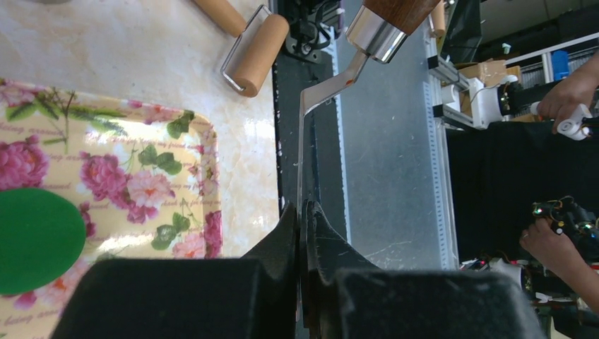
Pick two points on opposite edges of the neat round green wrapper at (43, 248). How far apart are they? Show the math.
Real size ≈ 6.0 cm
Opposite edges: (43, 190), (43, 285)
Size in the image = 285 − 190 = 95 px
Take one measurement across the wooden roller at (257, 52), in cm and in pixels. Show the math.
Real size ≈ 3.0 cm
Opposite edges: (248, 48), (273, 61)
Size in the image = √((273 − 248)² + (61 − 48)²) = 28 px
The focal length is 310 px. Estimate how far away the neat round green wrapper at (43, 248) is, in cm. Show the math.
Distance = focal length × real size / size in the image = 310 × 6.0 / 95 = 19.6 cm
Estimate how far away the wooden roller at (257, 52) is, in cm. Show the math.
Distance = focal length × real size / size in the image = 310 × 3.0 / 28 = 33.2 cm
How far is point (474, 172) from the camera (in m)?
0.867
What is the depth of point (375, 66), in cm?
55.7
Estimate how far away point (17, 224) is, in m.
0.186
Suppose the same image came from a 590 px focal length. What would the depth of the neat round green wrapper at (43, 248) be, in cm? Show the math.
Distance = focal length × real size / size in the image = 590 × 6.0 / 95 = 37.3 cm
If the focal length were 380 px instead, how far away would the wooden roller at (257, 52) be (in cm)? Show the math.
Distance = focal length × real size / size in the image = 380 × 3.0 / 28 = 40.7 cm
